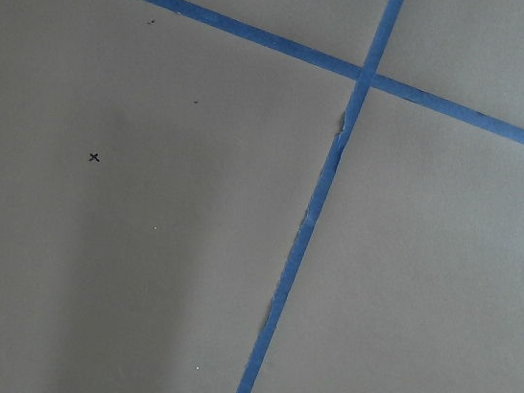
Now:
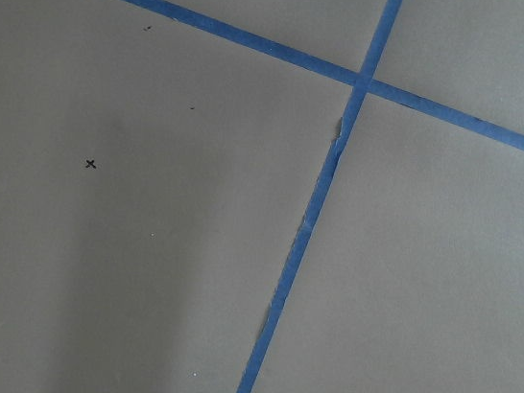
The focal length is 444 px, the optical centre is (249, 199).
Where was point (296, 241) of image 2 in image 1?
[298, 234]
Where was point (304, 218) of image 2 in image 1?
[307, 212]
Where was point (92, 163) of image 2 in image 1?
[96, 156]
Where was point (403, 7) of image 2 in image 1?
[406, 1]
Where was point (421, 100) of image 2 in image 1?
[424, 94]
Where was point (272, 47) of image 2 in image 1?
[275, 41]
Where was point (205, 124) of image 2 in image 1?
[209, 117]
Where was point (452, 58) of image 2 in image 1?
[455, 53]
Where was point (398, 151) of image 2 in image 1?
[401, 146]
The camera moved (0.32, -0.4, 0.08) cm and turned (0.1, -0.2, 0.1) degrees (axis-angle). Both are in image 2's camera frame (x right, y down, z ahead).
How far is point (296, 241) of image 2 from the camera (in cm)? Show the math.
Same point in image 1: (298, 234)
Lens distortion: small
With the camera's turn undone = (298, 234) rotated by (-0.1, 0.2, -0.1) degrees = (300, 235)
Shift in y = 235 - 241 = -6 px, too small to triangulate
Depth by eye ~ 33.5 cm
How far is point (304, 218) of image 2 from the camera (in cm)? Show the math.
Same point in image 1: (307, 212)
Lens distortion: small
With the camera's turn undone = (307, 212) rotated by (-0.1, 0.2, -0.1) degrees = (309, 213)
Shift in x = 309 - 304 = 5 px, too small to triangulate
Depth by eye ~ 33.4 cm
